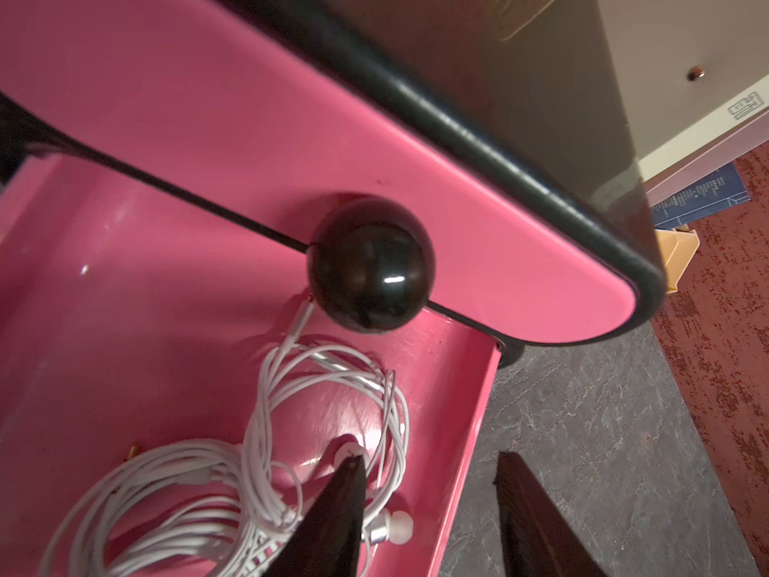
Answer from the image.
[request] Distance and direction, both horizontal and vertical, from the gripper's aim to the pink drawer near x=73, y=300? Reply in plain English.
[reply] Needs 12.0 cm to the left and 3.5 cm up to point at the pink drawer near x=73, y=300.
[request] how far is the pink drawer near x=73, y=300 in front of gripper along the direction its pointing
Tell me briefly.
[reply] About 3.2 cm along the axis.
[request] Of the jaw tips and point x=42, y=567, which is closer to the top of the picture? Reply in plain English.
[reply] The jaw tips are nearer the top of the picture than point x=42, y=567.
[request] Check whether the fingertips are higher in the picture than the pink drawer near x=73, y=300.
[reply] No.
